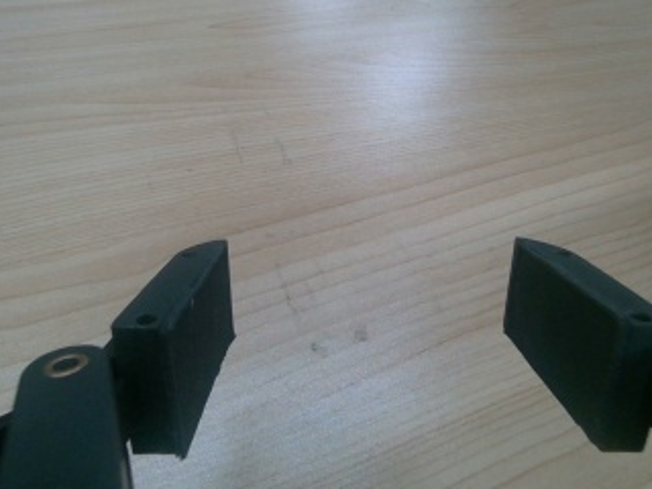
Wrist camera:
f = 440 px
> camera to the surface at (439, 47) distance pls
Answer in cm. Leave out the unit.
28.1
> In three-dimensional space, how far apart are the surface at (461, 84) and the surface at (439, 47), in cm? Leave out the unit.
3.8
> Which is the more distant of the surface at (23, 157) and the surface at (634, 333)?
surface at (23, 157)
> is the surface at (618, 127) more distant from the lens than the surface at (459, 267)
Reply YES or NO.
YES
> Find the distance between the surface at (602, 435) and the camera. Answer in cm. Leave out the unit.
7.4
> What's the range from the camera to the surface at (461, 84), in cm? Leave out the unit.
26.0
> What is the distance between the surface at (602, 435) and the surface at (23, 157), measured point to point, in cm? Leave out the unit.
23.2
